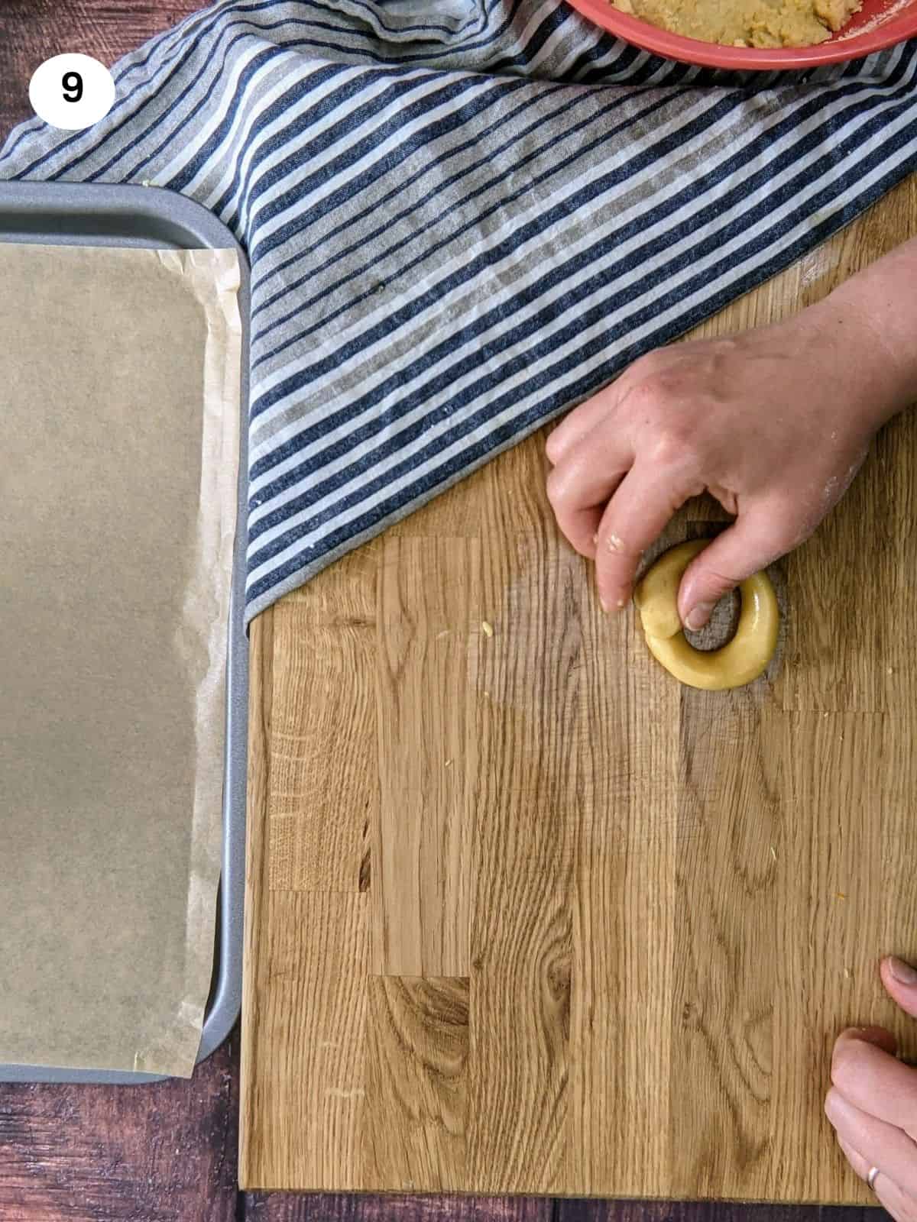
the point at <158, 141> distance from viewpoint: 71 cm
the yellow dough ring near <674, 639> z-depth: 66 cm
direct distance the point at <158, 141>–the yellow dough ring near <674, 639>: 31 cm
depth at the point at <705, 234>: 66 cm
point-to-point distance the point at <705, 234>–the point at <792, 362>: 7 cm
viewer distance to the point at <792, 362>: 63 cm
